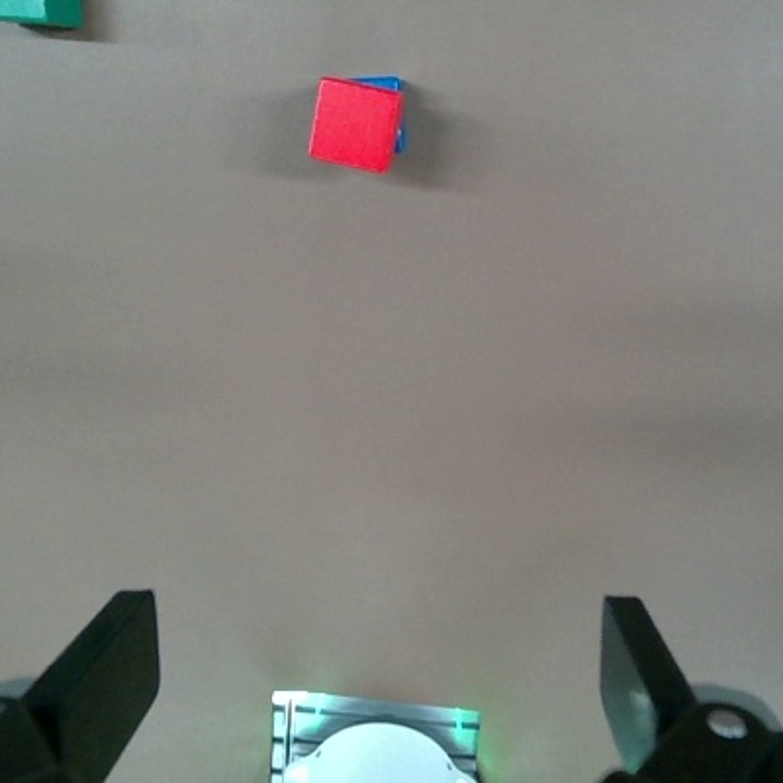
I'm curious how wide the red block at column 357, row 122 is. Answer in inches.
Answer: 2 inches.
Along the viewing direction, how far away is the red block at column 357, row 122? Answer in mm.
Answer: 461 millimeters.
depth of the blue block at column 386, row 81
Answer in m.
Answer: 0.51 meters.
